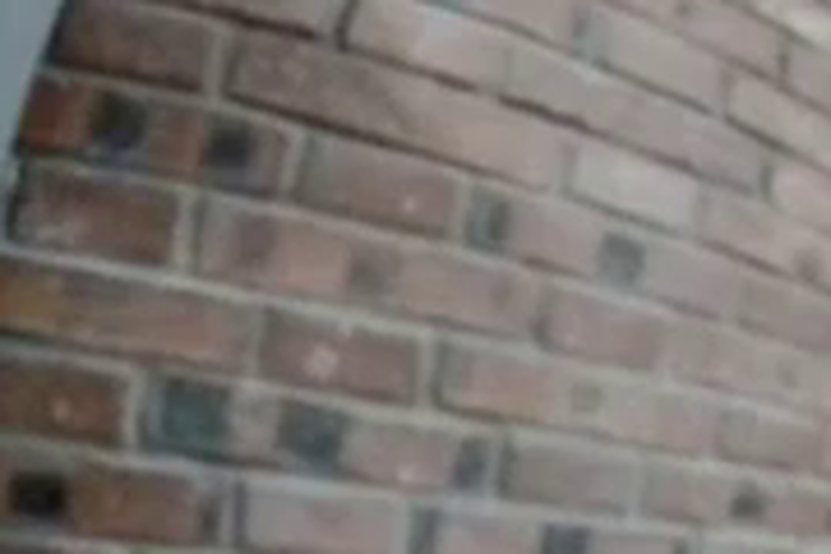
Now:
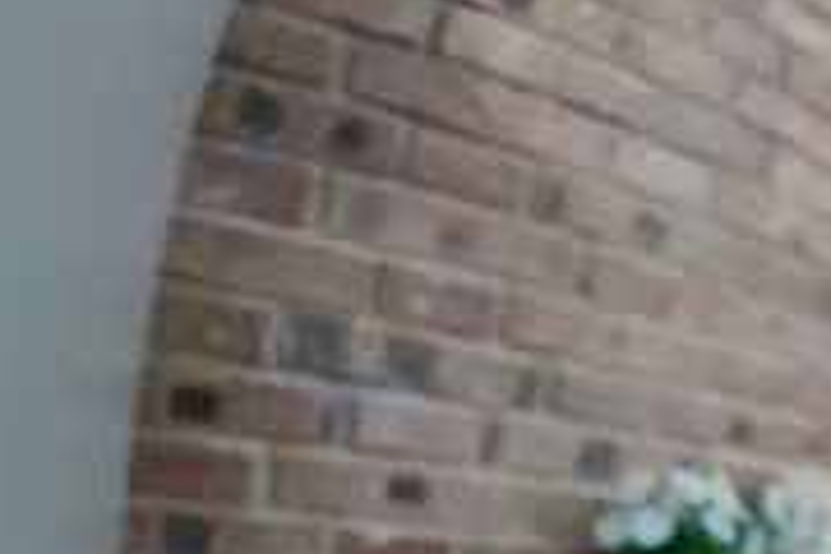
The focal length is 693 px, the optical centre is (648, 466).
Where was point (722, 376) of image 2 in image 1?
[722, 437]
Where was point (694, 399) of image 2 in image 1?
[688, 468]
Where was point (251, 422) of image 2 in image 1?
[111, 518]
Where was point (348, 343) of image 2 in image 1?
[230, 413]
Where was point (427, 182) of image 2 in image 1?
[329, 204]
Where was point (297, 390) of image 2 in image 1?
[167, 475]
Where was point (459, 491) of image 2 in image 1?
out of view
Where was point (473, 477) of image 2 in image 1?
out of view
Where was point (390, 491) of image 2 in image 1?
out of view
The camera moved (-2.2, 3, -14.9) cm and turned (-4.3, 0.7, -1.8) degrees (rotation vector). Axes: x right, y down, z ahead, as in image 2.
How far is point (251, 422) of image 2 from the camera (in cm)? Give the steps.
Same point in image 1: (111, 518)
Lens distortion: too large to triangulate
Estimated depth: about 52.1 cm
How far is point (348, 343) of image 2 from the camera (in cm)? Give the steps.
Same point in image 1: (230, 413)
Lens distortion: too large to triangulate
Estimated depth: about 54.8 cm
